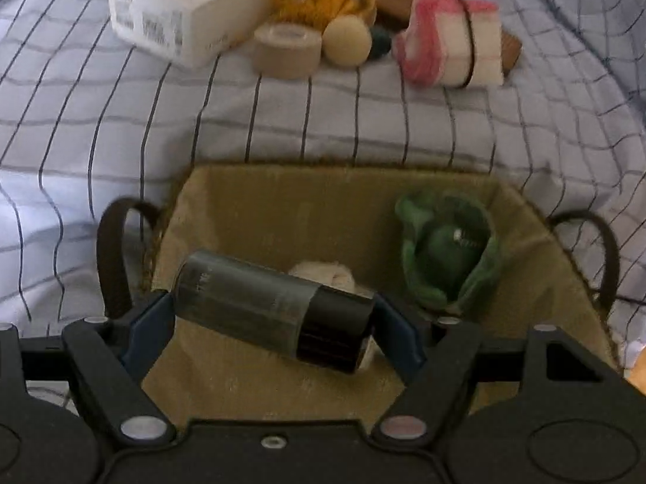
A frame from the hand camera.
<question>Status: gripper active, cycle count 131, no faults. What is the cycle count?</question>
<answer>The cycle count is 131.</answer>
<question>Does the black cap near (x=335, y=328) have a width larger than 4.5cm? Reply YES or NO.</question>
<answer>NO.</answer>
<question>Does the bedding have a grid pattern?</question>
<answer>Yes, the fabric has dark grid lines on it.</answer>
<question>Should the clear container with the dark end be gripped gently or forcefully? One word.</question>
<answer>Gently</answer>
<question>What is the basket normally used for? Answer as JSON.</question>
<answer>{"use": "storing and carrying items"}</answer>
